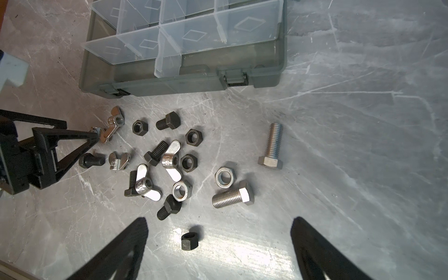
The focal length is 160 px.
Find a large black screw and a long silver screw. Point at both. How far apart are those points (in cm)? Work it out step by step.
Large black screw: pixel (171, 120), depth ≈ 21.9 cm
Long silver screw: pixel (269, 160), depth ≈ 17.0 cm
Gap across the image ≈ 12.9 cm
Depth gap = 21.9 - 17.0 = 4.9 cm
Distance = √(gap across the image² + depth gap²) = √(12.9² + 4.9²) = 13.8 cm
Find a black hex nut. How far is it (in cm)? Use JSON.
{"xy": [140, 125], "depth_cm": 25.7}
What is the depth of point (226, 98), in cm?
22.1
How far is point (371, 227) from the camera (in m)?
0.16
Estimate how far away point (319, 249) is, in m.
0.07
